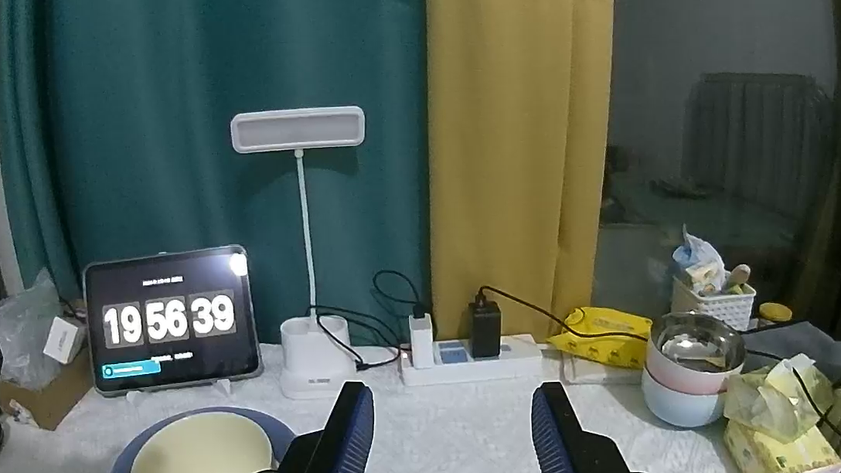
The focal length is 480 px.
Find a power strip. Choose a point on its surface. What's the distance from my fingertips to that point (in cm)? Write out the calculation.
Where the fingertips would meet: pixel (456, 398), depth ≈ 12.9 cm
Power strip: pixel (520, 357), depth ≈ 62.1 cm
Ahead = object depth - fingertip depth = 62.1 - 12.9 = 49.2 cm
Right of the fingertips ≈ 8.9 cm
Down from the fingertips ≈ 8.3 cm
Total distance = √(ahead² + right² + down²) = √(49.2² + 8.9² + 8.3²) = 50.7 cm
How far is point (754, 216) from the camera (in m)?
1.023
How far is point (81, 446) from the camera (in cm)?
41.7
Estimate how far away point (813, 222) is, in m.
1.072
